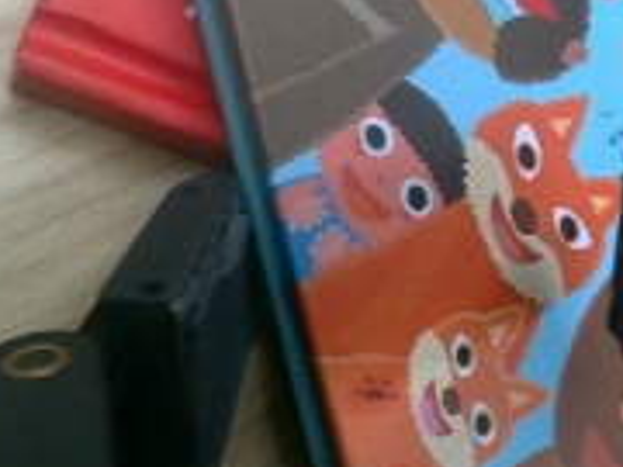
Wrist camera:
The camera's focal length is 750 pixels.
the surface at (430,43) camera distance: 9.3 cm
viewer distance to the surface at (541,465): 9.5 cm
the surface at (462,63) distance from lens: 9.5 cm
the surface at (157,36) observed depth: 9.7 cm
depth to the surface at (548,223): 9.9 cm
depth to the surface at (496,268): 9.5 cm
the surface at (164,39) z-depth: 9.7 cm
